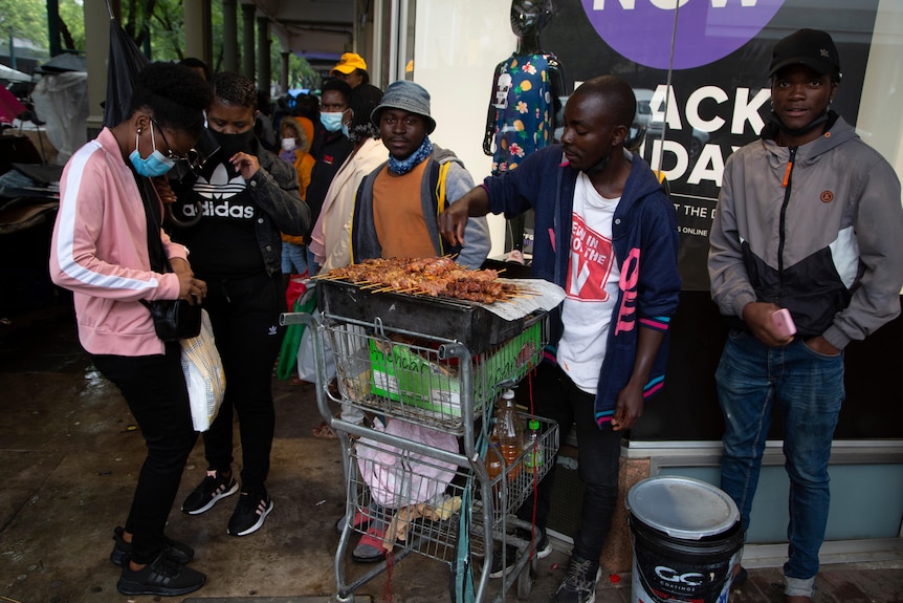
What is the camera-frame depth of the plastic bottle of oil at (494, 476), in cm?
264.6
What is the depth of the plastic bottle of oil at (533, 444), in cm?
263.7
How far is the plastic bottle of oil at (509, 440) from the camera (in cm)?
269.3
